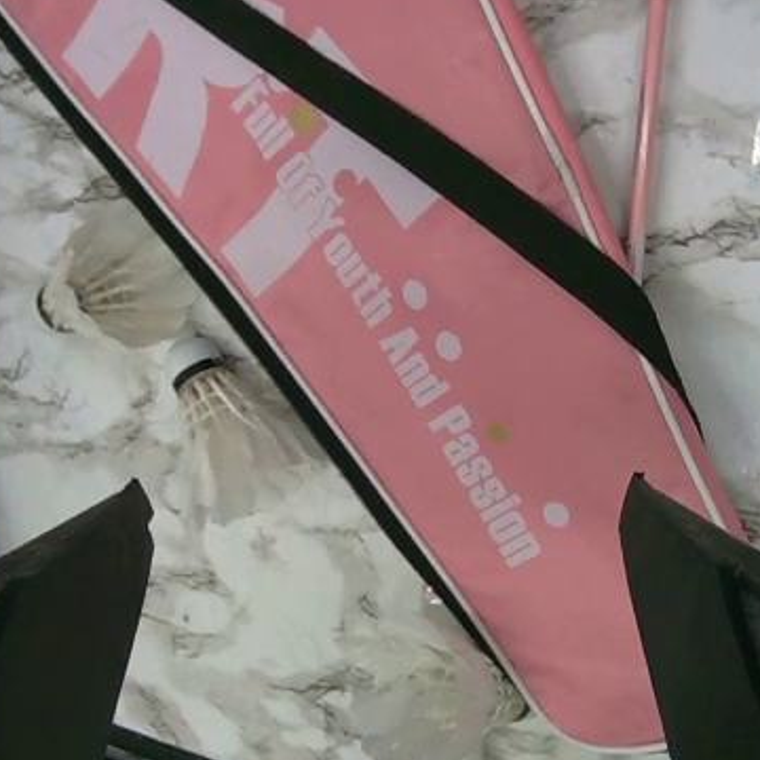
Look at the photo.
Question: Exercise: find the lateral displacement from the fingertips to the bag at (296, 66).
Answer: left: 4 centimetres

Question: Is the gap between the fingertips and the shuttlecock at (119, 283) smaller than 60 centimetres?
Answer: yes

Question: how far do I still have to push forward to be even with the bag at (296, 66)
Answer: around 23 centimetres

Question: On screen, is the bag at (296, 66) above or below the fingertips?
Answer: above

